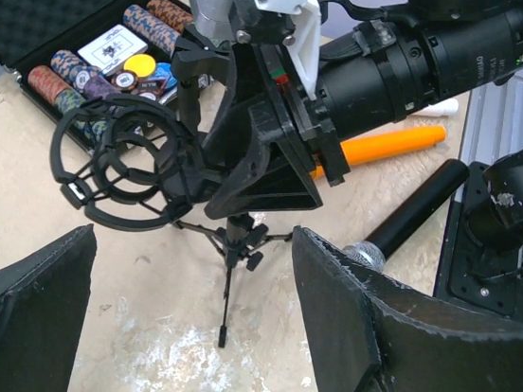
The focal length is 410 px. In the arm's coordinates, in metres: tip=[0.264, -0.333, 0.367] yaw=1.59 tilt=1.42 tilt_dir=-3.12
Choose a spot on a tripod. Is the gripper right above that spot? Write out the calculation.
Tripod: at (237, 240)
Where the gripper would land: (215, 365)
Offset right in the image ≈ 0.025 m
Offset up in the image ≈ 0.098 m
Image right, in the arm's axes = (cos(yaw), sin(yaw)) = (cos(1.59), sin(1.59)) = (-0.019, 1.000)
Image up, in the arm's axes = (-sin(yaw), cos(yaw)) = (-1.000, -0.019)
Move = offset right * image right + offset up * image up = 0.025 * (-0.019, 1.000) + 0.098 * (-1.000, -0.019) = (-0.098, 0.023) m
Target = tip + move = (0.264, -0.333) + (-0.098, 0.023) = (0.166, -0.310) m
Length of the move = sqrt((-0.098)^2 + 0.023^2) = 0.101 m
Lined up (within 0.02 m)? 0.101 >= 0.02, so no
